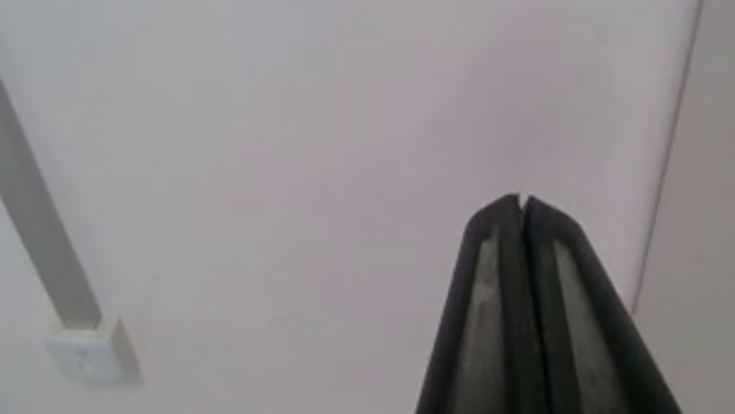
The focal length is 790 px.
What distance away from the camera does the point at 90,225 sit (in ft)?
2.304

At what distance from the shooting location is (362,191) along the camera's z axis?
25.90 inches

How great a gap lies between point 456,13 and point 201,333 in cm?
40.8

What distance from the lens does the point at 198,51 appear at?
1.945 ft

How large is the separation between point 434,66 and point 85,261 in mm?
367

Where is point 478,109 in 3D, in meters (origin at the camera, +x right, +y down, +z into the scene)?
(0.085, -0.075, 0.602)

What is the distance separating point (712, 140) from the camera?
503 millimetres

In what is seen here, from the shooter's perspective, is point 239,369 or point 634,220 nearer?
point 634,220

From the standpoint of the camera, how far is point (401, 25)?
1.865ft

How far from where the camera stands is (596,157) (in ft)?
2.028

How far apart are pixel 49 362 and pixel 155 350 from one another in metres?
0.111

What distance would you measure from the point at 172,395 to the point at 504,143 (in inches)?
18.14

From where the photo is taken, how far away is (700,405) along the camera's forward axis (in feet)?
1.718

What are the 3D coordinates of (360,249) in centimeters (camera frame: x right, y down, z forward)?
(-0.6, 3.8, 69.7)

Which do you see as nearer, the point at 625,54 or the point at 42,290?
the point at 625,54

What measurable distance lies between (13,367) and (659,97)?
679 mm

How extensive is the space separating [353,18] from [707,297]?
31.5 centimetres

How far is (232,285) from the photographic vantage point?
0.735 m

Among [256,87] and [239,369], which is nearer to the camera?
[256,87]

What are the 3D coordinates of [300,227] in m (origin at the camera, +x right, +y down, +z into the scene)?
(-0.057, 0.018, 0.686)

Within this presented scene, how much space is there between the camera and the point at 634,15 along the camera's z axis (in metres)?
0.546
